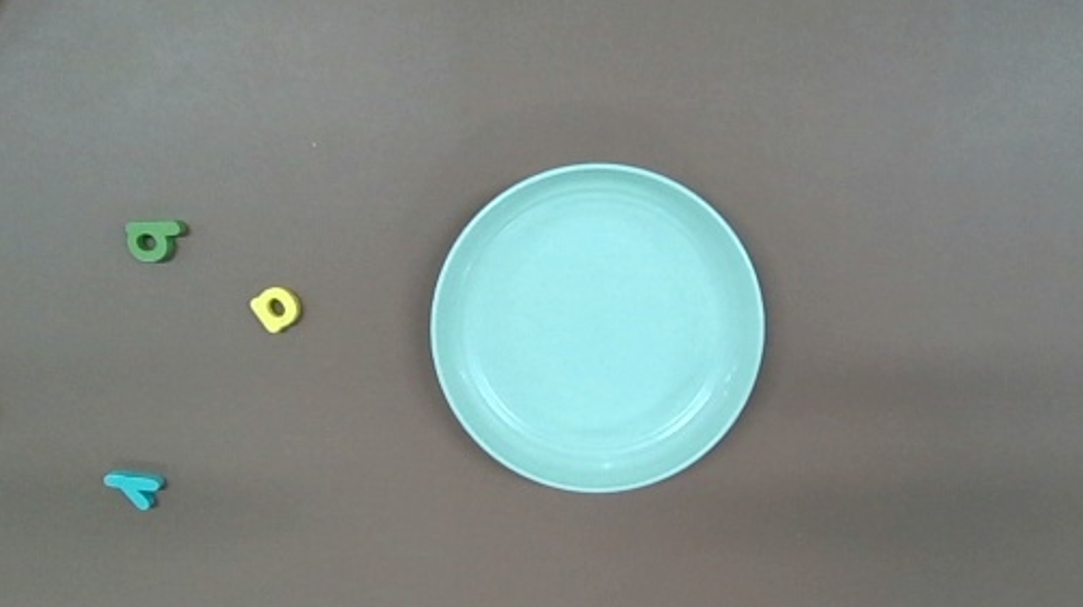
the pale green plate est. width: 196 mm.
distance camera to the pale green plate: 519 mm.
